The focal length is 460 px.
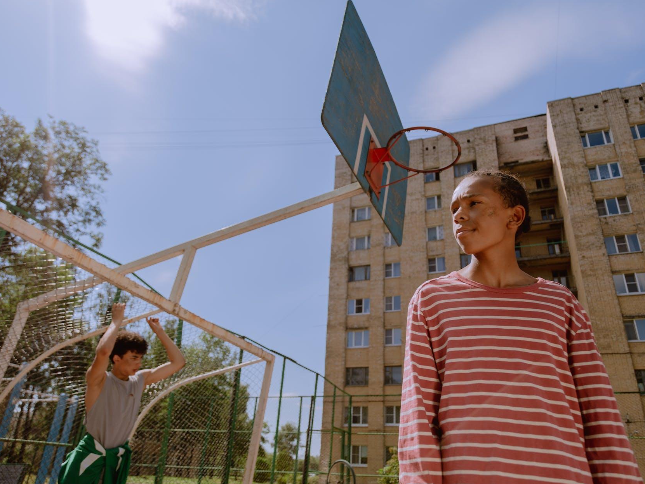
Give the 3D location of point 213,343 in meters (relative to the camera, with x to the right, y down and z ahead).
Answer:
(-1.91, 1.78, 8.08)

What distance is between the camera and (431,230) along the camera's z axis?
28161 millimetres

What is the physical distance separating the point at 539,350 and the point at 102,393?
3077mm

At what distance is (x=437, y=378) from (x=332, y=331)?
86.5 feet

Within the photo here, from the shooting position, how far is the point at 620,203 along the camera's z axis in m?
23.9

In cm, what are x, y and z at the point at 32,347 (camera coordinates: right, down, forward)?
(-356, 129, 568)

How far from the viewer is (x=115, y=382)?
3440 mm

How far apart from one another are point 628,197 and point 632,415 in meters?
11.0

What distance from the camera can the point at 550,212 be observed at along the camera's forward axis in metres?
27.7

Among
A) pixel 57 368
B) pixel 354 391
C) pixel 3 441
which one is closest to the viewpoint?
pixel 57 368

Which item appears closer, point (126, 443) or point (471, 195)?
point (471, 195)

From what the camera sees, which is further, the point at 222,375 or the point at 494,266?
the point at 222,375

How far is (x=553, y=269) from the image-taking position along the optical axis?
25.5 m

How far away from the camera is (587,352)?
137 cm

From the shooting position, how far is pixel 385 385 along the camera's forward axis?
24.8 meters

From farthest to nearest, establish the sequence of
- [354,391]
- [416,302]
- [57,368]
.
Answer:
[354,391] → [57,368] → [416,302]

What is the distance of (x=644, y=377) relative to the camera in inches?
785

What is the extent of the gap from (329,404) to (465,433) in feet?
83.0

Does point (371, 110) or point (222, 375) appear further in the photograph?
point (222, 375)

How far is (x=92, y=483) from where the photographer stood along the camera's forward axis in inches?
117

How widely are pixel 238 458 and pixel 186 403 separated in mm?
4110

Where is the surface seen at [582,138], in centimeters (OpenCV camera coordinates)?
(1494, -594, 2604)

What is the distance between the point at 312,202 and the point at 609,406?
358cm
